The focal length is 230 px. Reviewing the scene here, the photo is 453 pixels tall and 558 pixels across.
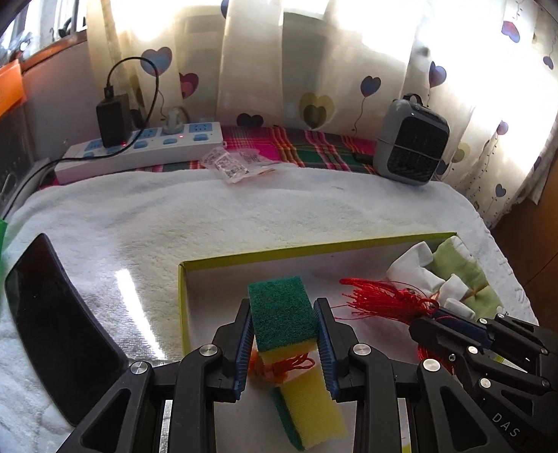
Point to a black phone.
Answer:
(56, 329)

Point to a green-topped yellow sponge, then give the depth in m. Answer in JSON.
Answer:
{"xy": [282, 313], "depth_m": 0.098}

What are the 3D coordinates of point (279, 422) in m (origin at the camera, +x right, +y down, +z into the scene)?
(0.000, 0.114, 0.101)

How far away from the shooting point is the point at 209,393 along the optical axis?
0.196ft

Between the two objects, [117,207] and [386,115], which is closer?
[117,207]

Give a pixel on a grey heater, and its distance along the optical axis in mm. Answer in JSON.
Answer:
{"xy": [411, 143], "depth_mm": 293}

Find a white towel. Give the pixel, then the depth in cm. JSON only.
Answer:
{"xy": [208, 215], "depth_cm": 20.5}

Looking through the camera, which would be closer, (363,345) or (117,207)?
(363,345)

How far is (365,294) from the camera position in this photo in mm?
142

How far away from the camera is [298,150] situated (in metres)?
0.351

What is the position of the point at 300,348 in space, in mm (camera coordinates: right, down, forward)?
(9, 54, 94)

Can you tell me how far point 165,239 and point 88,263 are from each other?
7.4 centimetres

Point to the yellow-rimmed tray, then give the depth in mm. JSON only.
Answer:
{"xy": [314, 249], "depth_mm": 159}

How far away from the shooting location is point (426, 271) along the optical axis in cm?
16.5

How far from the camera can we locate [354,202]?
26.4cm

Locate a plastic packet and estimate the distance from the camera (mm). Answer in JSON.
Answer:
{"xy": [235, 164], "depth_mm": 244}

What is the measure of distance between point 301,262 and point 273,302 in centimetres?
6.1

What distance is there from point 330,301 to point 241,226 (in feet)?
0.322

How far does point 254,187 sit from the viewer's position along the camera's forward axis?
0.799 feet

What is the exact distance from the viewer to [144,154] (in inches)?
9.85

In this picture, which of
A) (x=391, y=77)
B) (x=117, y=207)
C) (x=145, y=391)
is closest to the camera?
(x=145, y=391)

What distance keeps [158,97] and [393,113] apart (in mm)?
342

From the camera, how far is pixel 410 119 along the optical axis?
27.0cm
